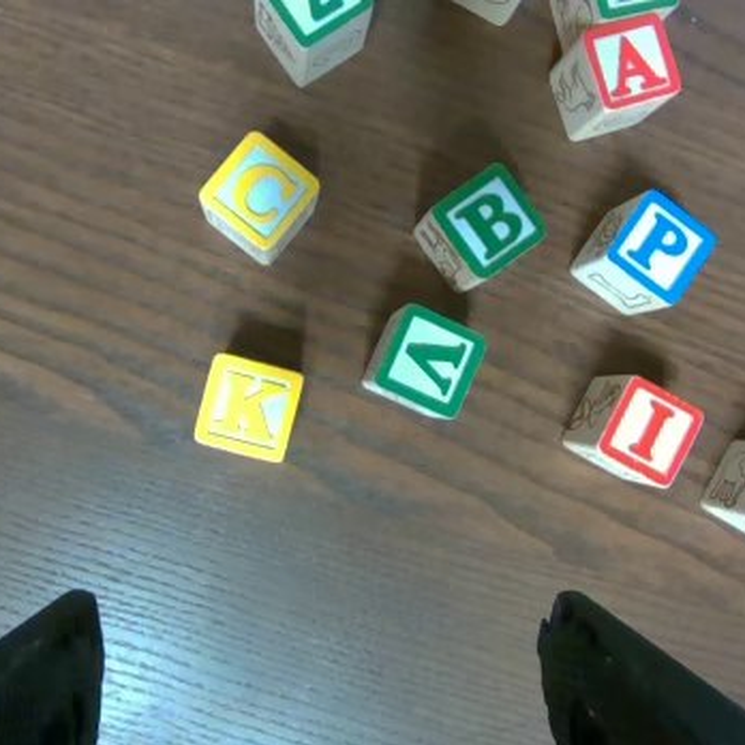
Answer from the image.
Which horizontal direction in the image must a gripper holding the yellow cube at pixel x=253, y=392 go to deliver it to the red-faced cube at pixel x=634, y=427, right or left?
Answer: right
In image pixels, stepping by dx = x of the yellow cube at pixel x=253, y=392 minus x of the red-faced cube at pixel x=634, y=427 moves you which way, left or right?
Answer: left
